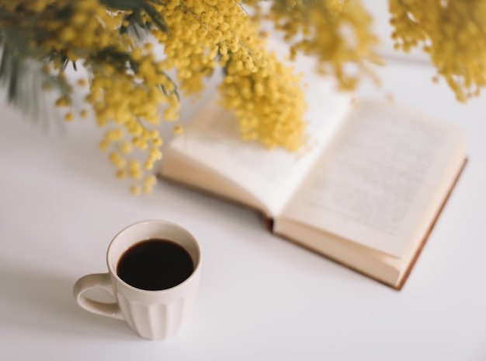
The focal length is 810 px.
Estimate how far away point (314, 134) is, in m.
0.84
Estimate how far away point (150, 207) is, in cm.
82.2
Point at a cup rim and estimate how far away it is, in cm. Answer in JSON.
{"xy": [153, 291], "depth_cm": 65.2}
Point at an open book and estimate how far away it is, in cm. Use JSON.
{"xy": [333, 178], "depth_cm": 82.4}
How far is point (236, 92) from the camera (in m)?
0.77
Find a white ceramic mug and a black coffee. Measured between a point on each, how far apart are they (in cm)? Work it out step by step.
White ceramic mug: pixel (143, 301), depth ≈ 65.8 cm
Black coffee: pixel (154, 264), depth ≈ 69.6 cm
Offset in the image plane ≈ 2.6 cm
Depth offset = 69.6 − 65.8 = 3.8 cm
Straight-line distance = √(offset in the image plane² + depth offset²) = √(2.6² + 3.8²) = 4.6 cm
